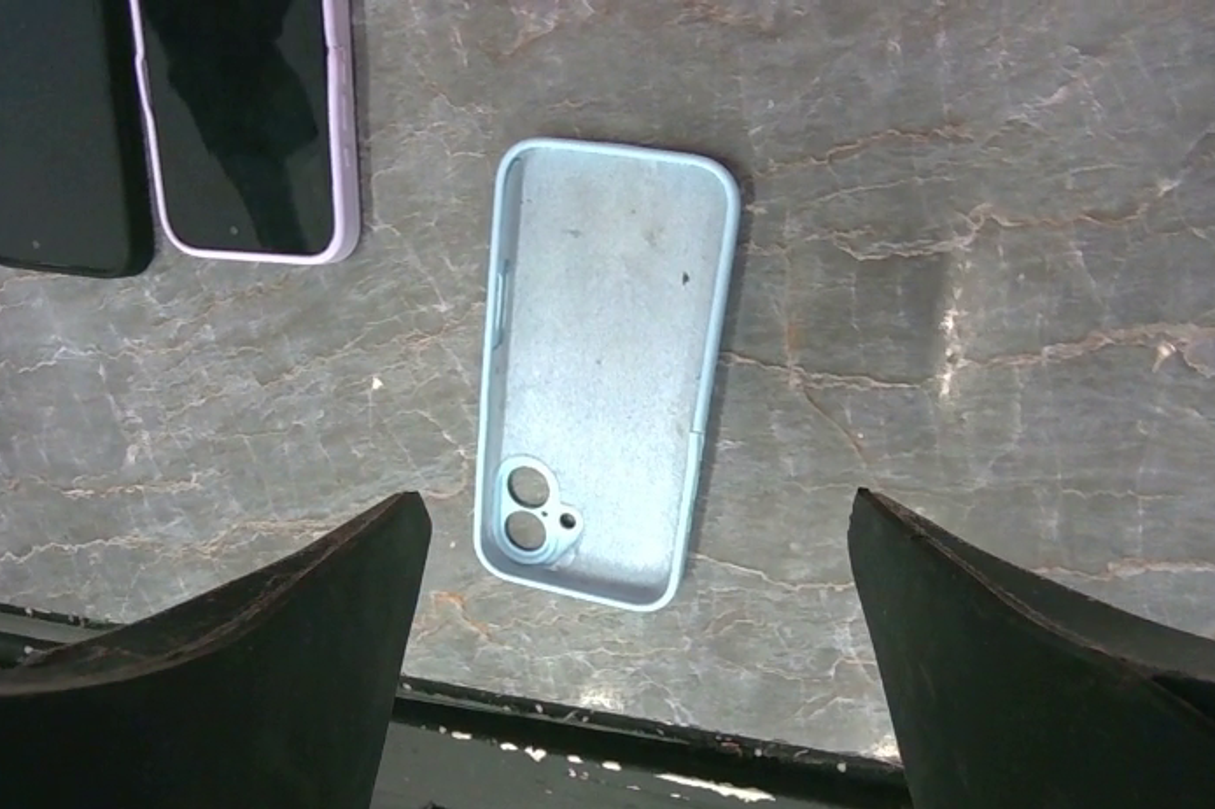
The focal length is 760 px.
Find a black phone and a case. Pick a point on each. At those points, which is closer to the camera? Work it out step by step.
Black phone: pixel (34, 53), depth: about 26.2 cm
Case: pixel (615, 214), depth: about 23.8 cm
Comparison: 23.8 < 26.2
Closer: case
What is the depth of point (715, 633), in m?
0.271
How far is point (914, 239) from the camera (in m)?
0.220
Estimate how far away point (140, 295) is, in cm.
29.4
